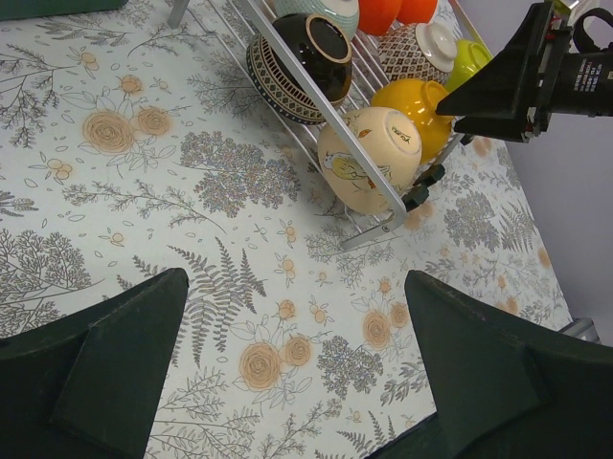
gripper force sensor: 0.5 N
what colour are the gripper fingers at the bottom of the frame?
black
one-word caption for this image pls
Dishrack
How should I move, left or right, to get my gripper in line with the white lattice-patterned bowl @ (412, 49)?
right
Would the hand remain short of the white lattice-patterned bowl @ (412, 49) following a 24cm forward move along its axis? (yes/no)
yes
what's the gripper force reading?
0.5 N
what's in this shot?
A metal rack of colourful bowls and cups sits on a floral-patterned surface, with black gripper fingers at the bottom and another black gripper reaching in from the right.
